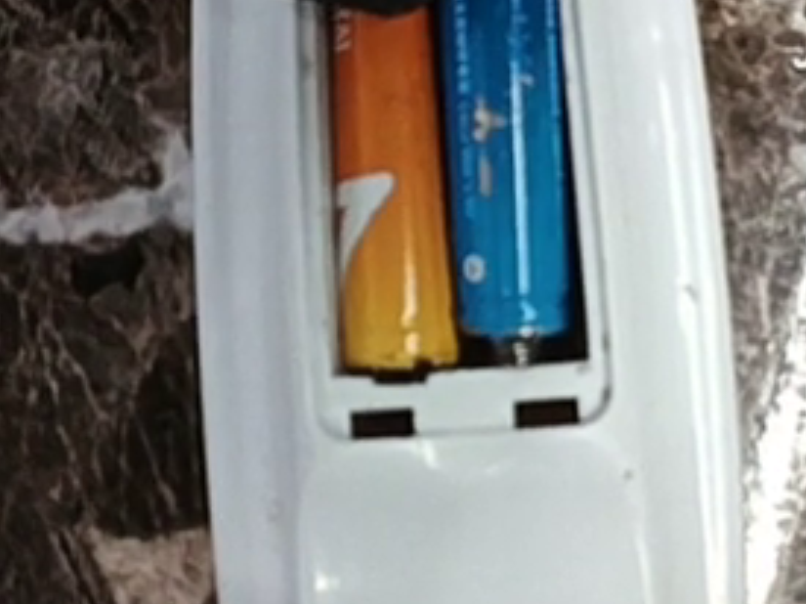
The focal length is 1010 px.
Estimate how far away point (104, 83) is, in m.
0.107
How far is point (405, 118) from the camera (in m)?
0.087
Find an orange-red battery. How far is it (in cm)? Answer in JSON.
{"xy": [391, 180], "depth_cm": 8.6}
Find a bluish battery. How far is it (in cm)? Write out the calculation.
Position in the image: (499, 19)
Edges: (448, 146), (568, 138)
Span in pixels = sqrt((568 - 448)^2 + (146 - 138)^2) = 120 px
Actual span: about 1.0 cm
Depth = focal length * actual span / span in pixels = 1010 * 1.0 / 120 = 8.4 cm
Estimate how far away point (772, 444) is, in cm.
10.2
